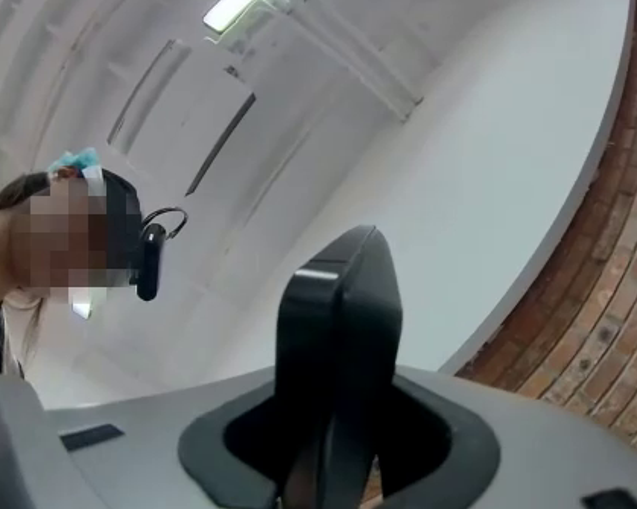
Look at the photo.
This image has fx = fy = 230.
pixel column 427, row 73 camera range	1.60 m.
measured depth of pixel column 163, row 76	1.24 m.
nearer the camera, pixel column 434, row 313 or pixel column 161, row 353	Pixel column 434, row 313.
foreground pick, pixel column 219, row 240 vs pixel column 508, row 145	Pixel column 508, row 145.
